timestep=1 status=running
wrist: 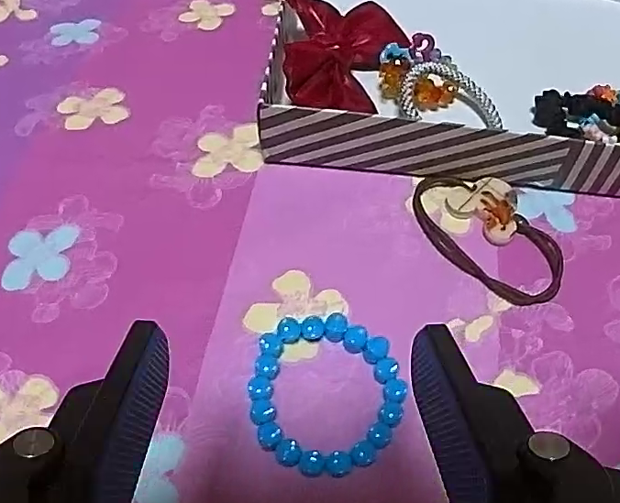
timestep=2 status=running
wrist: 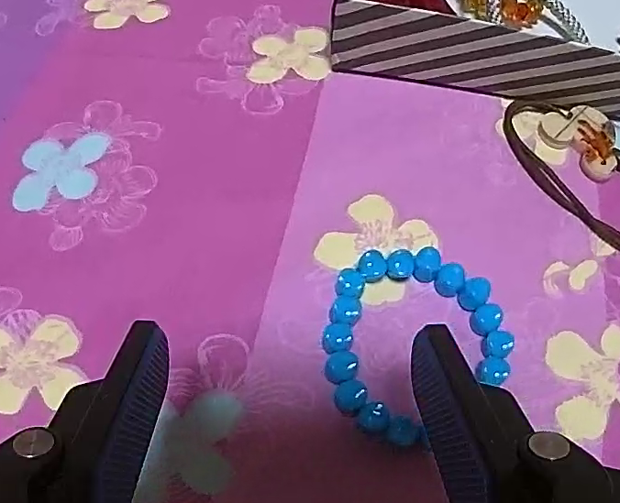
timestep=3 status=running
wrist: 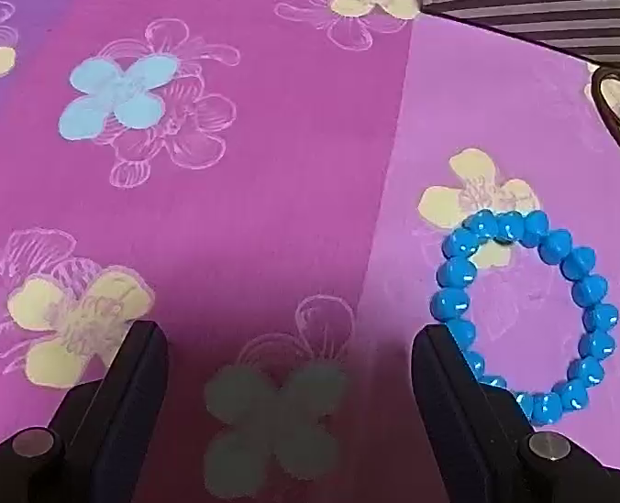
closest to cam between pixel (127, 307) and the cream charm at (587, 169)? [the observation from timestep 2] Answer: pixel (127, 307)
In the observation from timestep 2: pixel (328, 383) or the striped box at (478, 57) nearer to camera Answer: pixel (328, 383)
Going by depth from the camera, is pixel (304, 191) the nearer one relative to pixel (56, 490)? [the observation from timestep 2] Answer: No
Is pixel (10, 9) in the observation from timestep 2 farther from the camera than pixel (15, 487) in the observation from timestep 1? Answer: Yes
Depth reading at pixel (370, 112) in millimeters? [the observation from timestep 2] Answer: 216
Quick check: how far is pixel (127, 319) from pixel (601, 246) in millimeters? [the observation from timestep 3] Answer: 147
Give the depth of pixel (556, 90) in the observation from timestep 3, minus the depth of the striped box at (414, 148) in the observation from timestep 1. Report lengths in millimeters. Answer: -60
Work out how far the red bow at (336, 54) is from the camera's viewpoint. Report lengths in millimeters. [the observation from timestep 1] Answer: 290
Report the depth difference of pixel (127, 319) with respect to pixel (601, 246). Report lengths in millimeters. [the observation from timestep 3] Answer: -26
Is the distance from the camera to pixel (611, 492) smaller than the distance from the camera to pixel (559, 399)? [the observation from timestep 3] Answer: Yes
